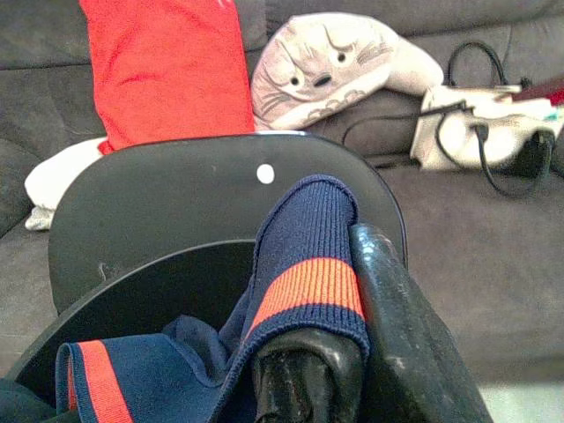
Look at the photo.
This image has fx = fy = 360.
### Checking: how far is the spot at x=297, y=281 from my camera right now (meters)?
0.064

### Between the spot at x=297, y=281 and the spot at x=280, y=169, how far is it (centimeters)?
35.5

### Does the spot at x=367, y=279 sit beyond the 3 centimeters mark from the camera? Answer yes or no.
yes

